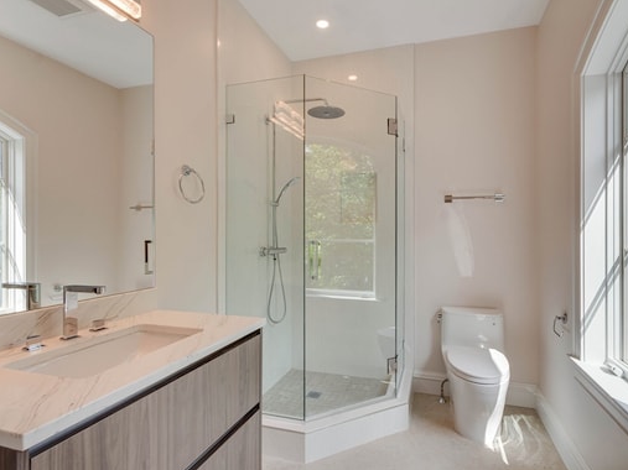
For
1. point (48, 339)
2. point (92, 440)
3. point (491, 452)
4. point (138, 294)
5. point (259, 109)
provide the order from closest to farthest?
point (92, 440) → point (48, 339) → point (138, 294) → point (491, 452) → point (259, 109)

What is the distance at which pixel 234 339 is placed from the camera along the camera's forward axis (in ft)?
4.15

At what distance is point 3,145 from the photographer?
44.7 inches

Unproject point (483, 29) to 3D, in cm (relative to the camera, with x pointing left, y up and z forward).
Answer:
(-125, 152, 242)

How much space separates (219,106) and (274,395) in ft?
6.16

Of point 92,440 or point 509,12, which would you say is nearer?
point 92,440

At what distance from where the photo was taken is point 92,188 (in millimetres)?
1430

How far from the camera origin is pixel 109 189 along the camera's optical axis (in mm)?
1489

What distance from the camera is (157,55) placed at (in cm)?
165

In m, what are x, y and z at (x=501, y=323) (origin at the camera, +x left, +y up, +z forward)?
(-1.33, -0.63, 2.40)

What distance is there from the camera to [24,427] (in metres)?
0.67

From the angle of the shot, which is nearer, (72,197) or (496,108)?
(72,197)

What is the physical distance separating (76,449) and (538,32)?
3.22m

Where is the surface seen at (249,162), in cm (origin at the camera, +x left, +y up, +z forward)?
(43, 50, 238)

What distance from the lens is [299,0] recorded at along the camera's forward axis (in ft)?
7.18

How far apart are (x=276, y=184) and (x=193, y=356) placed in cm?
167

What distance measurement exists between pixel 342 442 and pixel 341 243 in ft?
4.23

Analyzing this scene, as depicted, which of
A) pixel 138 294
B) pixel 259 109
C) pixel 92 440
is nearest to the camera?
pixel 92 440

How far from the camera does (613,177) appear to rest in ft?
5.18

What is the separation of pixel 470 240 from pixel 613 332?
1.10 meters

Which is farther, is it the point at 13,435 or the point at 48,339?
the point at 48,339

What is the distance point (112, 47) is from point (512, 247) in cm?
267

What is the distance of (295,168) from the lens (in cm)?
248
